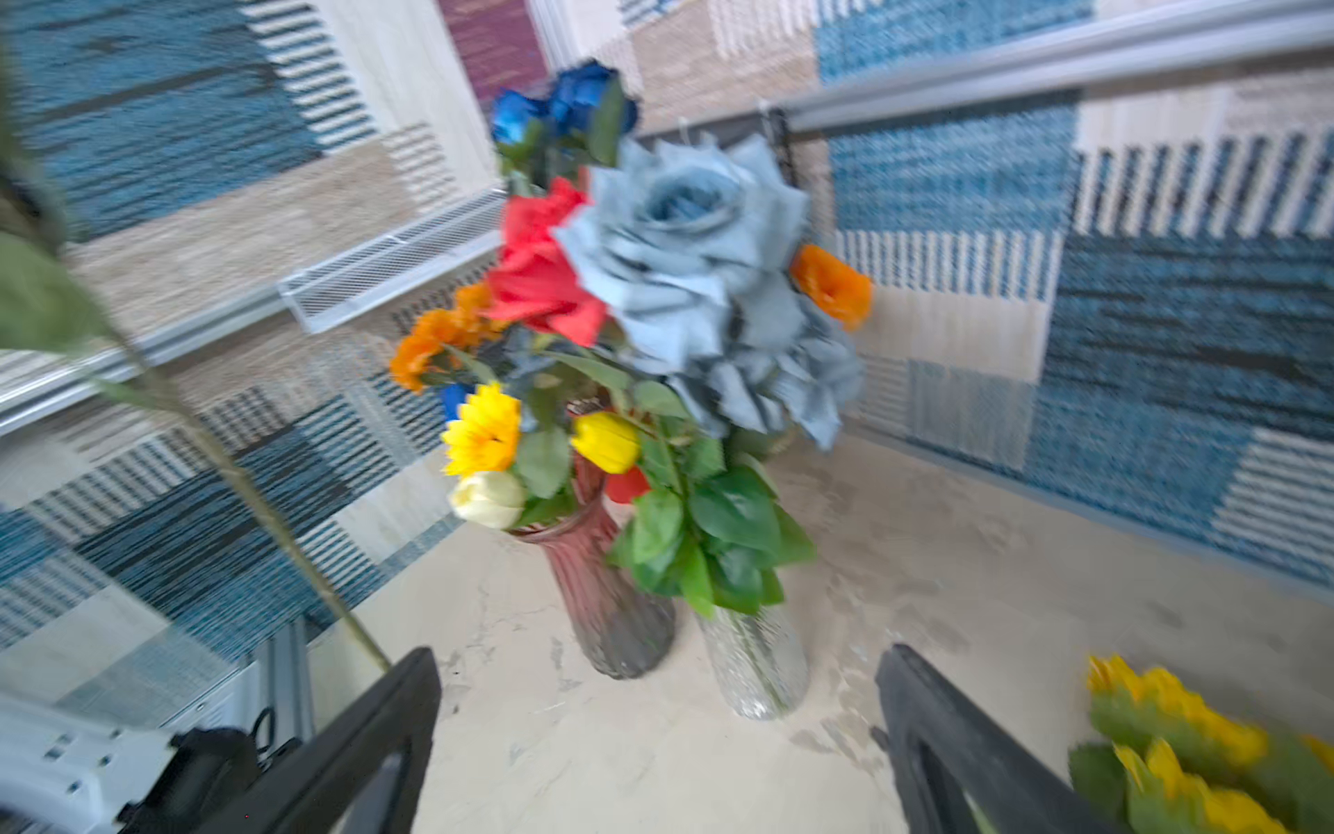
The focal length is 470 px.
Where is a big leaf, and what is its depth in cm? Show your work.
Position in the image: (734, 513)
Opposite edges: (717, 476), (749, 546)
Apparent size = √((749 − 717)² + (546 − 476)²) = 77 px
True size ≈ 4.3 cm
Distance = focal length × true size / apparent size = 470 × 4.3 / 77 = 26.2 cm
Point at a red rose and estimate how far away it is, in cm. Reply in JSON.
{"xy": [539, 297], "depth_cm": 20.1}
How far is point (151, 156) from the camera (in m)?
0.506
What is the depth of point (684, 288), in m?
0.162
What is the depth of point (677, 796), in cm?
39.1
